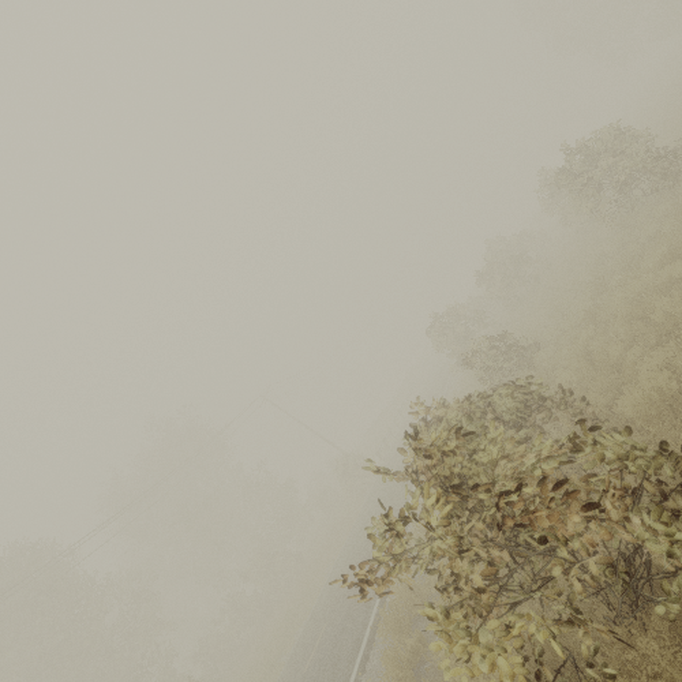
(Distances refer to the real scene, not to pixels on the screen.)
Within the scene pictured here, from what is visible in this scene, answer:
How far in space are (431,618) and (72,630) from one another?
84.3 feet

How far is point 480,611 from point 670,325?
6.45 metres

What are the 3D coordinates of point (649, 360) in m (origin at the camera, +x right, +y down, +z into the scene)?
(5.21, 0.32, 7.52)

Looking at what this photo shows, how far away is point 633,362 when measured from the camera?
8546 mm

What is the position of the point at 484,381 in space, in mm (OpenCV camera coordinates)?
(4742, 1305, 14618)

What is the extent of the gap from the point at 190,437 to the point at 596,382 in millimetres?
34781

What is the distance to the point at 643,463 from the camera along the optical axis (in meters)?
4.19

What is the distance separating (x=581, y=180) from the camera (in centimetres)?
1508

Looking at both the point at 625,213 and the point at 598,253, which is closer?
the point at 598,253

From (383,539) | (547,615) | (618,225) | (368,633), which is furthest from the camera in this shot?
(618,225)

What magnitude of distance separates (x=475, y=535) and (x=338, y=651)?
9722 mm

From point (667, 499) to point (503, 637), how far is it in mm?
1980

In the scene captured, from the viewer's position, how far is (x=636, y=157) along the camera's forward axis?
43.0 feet

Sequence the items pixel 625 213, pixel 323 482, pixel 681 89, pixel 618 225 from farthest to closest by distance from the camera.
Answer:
pixel 323 482 → pixel 681 89 → pixel 625 213 → pixel 618 225

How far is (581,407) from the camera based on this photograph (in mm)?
7727

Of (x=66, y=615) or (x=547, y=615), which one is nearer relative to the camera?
(x=547, y=615)

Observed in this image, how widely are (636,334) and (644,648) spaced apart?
6.49 m

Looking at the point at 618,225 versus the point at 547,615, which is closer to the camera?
the point at 547,615

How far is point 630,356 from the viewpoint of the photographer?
8.49 meters

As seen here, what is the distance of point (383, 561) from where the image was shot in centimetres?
476

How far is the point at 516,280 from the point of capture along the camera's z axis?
23.4 m
